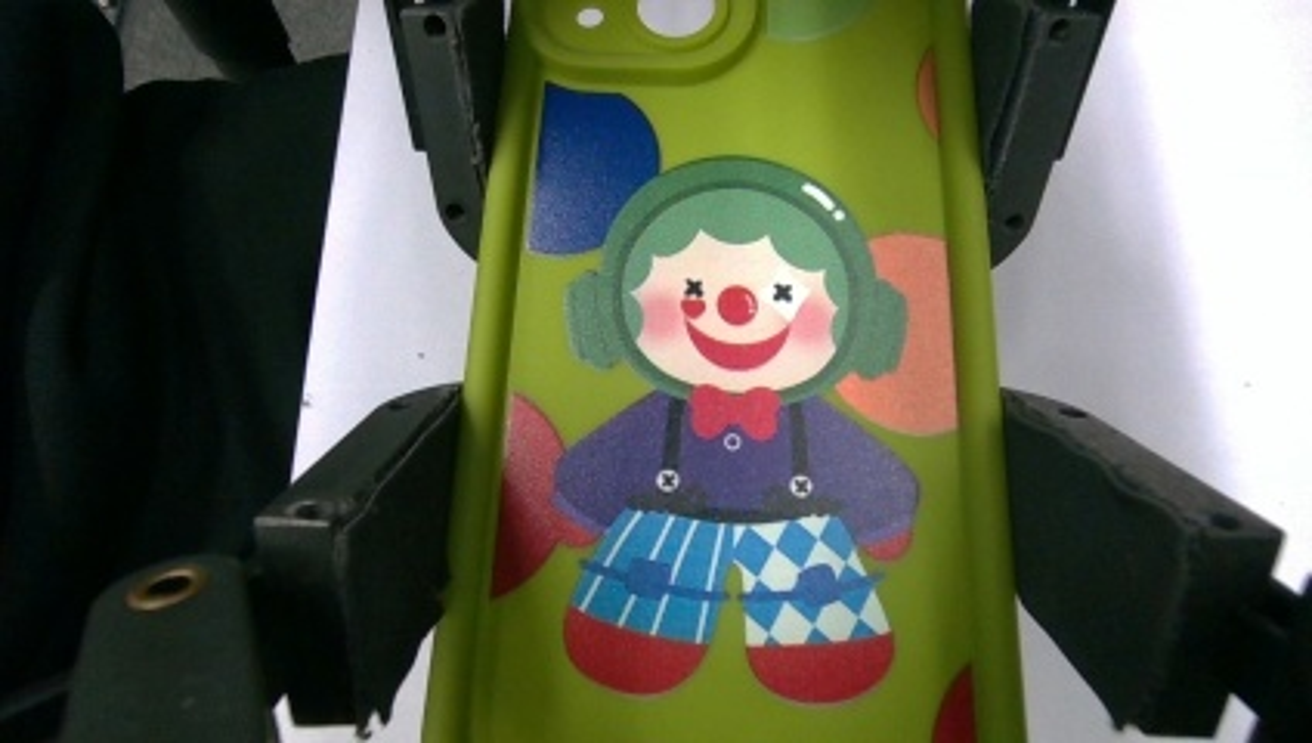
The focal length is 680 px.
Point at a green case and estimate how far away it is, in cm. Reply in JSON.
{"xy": [731, 552], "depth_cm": 7.5}
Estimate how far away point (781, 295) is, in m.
0.083
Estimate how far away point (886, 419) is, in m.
0.079
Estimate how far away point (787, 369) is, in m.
0.081
